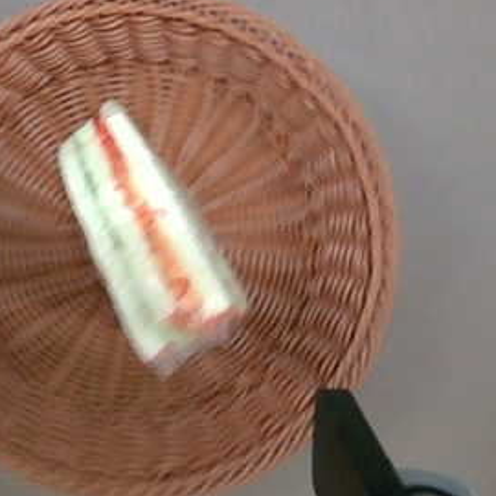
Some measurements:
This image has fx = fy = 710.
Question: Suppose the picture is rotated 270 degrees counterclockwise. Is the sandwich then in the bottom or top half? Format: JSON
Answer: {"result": "top"}

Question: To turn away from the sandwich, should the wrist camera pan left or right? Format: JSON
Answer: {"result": "right"}

